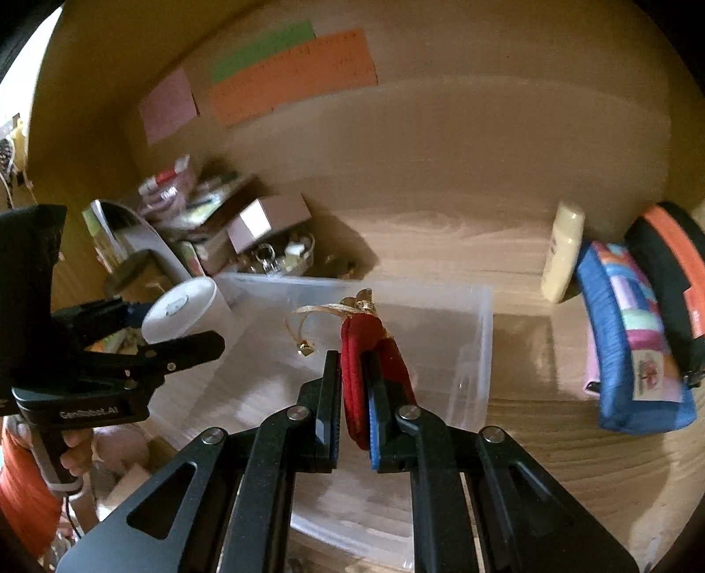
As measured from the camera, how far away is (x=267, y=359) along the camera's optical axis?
26.2cm

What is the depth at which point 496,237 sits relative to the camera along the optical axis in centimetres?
25.4

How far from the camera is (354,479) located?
158 millimetres

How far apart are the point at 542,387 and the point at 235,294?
311 mm

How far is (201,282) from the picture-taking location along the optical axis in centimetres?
17.1

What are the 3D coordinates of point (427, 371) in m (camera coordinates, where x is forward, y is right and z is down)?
(0.210, 0.065, 0.064)

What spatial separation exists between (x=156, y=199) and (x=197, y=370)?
22.2cm

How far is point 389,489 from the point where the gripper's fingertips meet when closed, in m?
0.10

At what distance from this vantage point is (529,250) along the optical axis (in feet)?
0.80

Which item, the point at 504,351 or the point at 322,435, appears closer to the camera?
the point at 322,435

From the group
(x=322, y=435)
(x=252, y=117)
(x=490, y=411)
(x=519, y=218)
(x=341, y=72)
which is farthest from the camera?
(x=252, y=117)

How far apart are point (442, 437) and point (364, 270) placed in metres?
0.28

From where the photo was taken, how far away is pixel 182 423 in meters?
0.22

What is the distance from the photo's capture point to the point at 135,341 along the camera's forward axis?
332mm

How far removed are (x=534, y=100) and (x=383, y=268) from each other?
0.843 feet

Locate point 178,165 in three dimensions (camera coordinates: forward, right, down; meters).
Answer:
(0.273, -0.218, -0.164)

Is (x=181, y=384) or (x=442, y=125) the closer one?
(x=442, y=125)

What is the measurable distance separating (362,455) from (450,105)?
0.967 ft

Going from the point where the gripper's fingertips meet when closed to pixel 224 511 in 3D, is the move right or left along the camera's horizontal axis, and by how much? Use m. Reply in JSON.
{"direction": "left", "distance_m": 0.032}

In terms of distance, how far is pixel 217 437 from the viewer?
0.06 m

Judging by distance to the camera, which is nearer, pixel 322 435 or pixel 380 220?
pixel 322 435

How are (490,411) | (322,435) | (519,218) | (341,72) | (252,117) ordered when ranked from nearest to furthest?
(322,435)
(490,411)
(341,72)
(519,218)
(252,117)

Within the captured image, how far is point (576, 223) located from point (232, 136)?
381 mm

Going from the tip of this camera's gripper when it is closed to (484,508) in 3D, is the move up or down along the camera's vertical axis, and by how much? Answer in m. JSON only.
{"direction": "down", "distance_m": 0.020}

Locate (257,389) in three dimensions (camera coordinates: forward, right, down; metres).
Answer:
(0.235, -0.085, 0.091)

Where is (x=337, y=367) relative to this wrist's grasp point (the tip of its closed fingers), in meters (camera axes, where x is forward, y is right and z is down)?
(-0.026, -0.005, -0.008)

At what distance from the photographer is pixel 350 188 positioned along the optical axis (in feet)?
0.93
